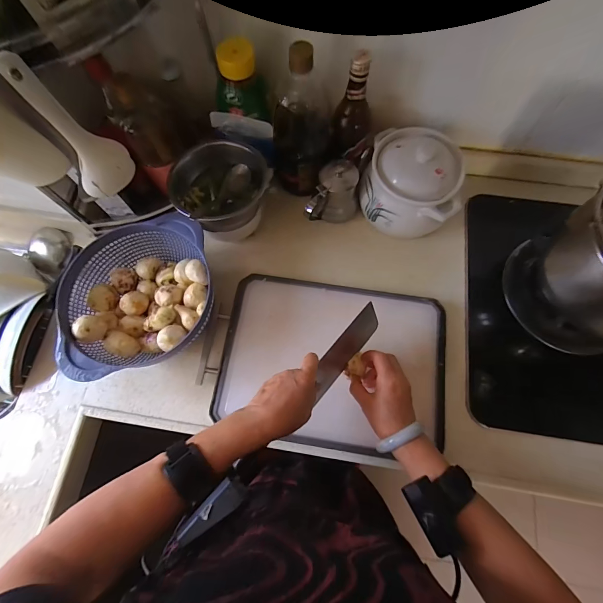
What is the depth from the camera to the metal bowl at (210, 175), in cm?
55.4
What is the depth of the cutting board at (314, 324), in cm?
53.3
